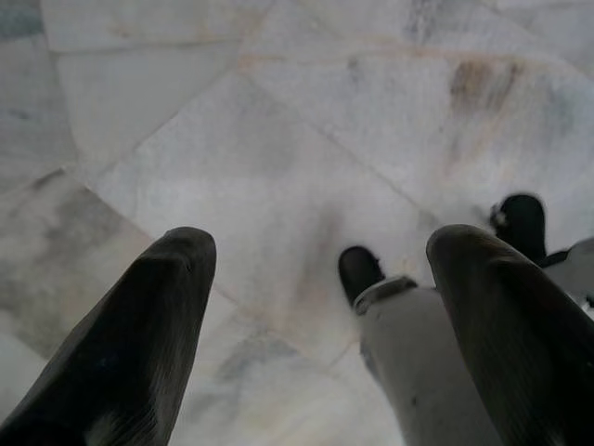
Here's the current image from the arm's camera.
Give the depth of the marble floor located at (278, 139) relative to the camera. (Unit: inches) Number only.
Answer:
25.1
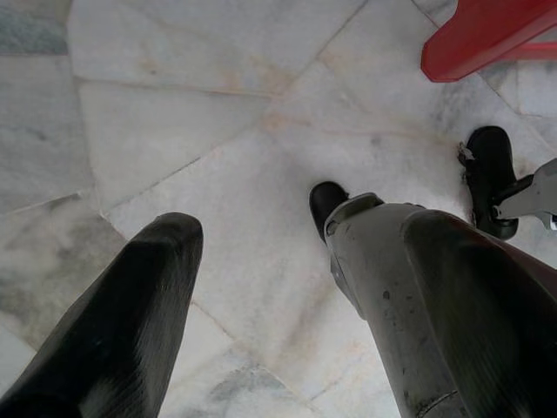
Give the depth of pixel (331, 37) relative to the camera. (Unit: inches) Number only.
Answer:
22.8
